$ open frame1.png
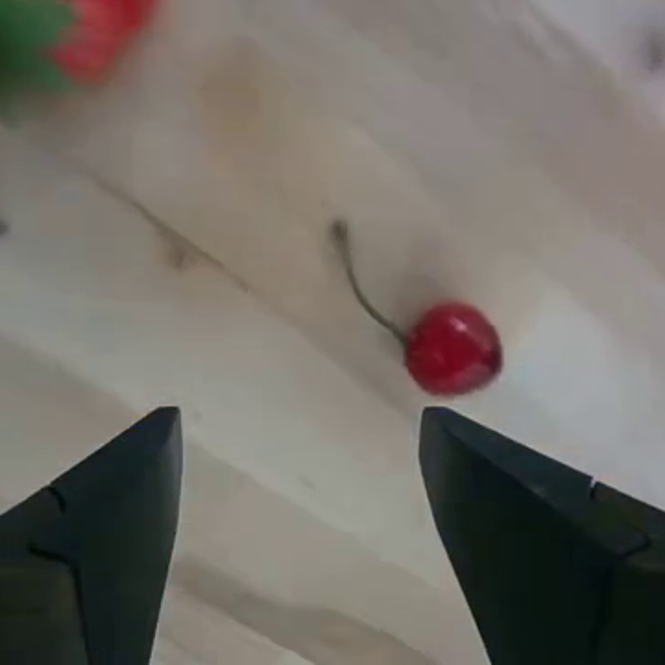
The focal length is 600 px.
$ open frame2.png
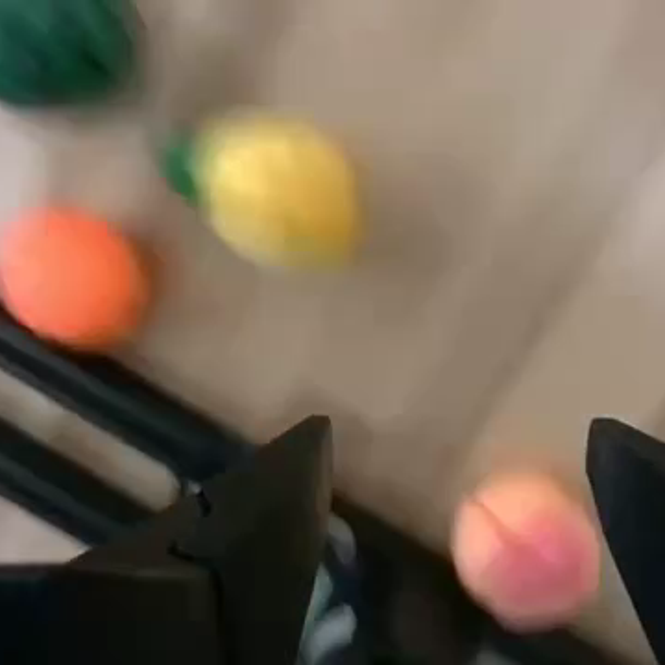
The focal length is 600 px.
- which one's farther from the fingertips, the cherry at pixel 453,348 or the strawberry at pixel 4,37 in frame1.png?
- the strawberry
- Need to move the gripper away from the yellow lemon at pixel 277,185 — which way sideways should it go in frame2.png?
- right
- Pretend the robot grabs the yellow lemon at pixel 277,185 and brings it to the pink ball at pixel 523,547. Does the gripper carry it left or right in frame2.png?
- right
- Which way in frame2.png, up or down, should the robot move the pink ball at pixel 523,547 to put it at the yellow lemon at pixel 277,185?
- up
